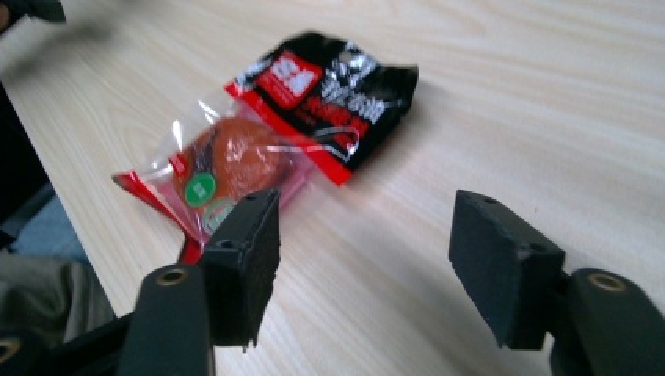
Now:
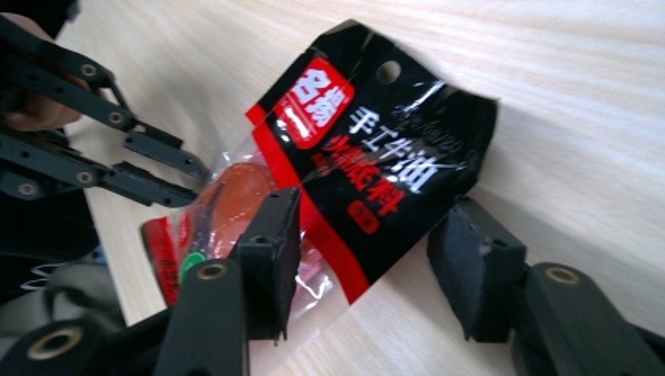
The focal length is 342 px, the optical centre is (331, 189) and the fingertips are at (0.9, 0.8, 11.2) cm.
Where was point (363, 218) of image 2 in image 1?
[344, 142]
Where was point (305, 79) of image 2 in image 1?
[279, 66]
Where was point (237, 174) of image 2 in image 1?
[229, 125]
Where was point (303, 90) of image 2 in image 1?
[280, 72]
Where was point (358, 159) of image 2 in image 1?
[332, 109]
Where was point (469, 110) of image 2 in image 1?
[400, 73]
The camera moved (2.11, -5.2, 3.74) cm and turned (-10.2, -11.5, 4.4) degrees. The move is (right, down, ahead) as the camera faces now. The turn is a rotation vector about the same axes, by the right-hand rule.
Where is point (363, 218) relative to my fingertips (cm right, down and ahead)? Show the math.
Match in image 1: (344, 142)
Lens distortion: small
Corrected for the turn = (344, 142) rotated by (10.2, 11.5, -4.4) degrees = (410, 72)
Parallax in y = 72 − 218 = -146 px
Pixels from centre = 72 − 189 = -117 px
Depth = (focal length × move down − pixels from centre × move ahead) ÷ parallax = (342 × (-5.2) − (-117) × 3.74) ÷ (-146) = (-1778.4 − (-437.58)) ÷ (-146) = -1340.82 ÷ (-146) = 9.2 cm
Right of the camera = (x − centre x) × depth ÷ focal length = (363 − 331) × 9.2 ÷ 342 = 0.9 cm
Down from the camera = (y − centre y) × depth ÷ focal length = (218 − 189) × 9.2 ÷ 342 = 0.8 cm
From the fingertips = (right, down, depth) − fingertips = (0.9, 0.8, 9.2) − (0.9, 0.8, 11.2) = (0.0, 0.0, -2.0) cm
Between the fingers? yes
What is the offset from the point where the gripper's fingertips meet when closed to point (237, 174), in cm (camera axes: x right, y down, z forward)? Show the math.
Match in image 1: (229, 125)
Lens distortion: small
Corrected for the turn = (229, 125) rotated by (10.2, 11.5, -4.4) degrees = (291, 69)
Parallax in y = 69 − 174 = -105 px
Pixels from centre = 69 − 189 = -120 px
Depth = (focal length × move down − pixels from centre × move ahead) ÷ parallax = (342 × (-5.2) − (-120) × 3.74) ÷ (-105) = (-1778.4 − (-448.8)) ÷ (-105) = -1329.6 ÷ (-105) = 12.7 cm
Right of the camera = (x − centre x) × depth ÷ focal length = (237 − 331) × 12.7 ÷ 342 = -3.5 cm
Down from the camera = (y − centre y) × depth ÷ focal length = (174 − 189) × 12.7 ÷ 342 = -0.6 cm
From the fingertips = (right, down, depth) − fingertips = (-3.5, -0.6, 12.7) − (0.9, 0.8, 11.2) = (-4.4, -1.4, 1.5) cm
Between the fingers? no
